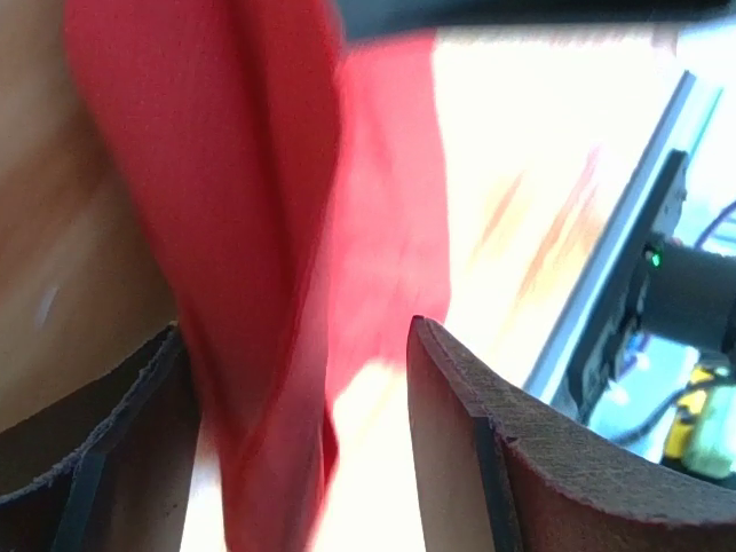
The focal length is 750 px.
**Question:** which of pixel (642, 104) and pixel (612, 32) does the camera see from farther away
**Answer:** pixel (642, 104)

**Question:** what is distance of pixel (240, 535) to the camera
Measure in mm.
**Answer:** 165

**Question:** Work out how far pixel (566, 188) is from the camera's viewpoint. Measure in mm.
**Answer:** 351

**Question:** Give me the depth of pixel (639, 367). Measure in mm.
**Answer:** 509

**Question:** Pixel (222, 405) or pixel (31, 284), farther from camera?
**Answer:** pixel (222, 405)

**Question:** Let me check the distance from pixel (642, 104) to pixel (222, 405). Measure in mm.
**Answer:** 364

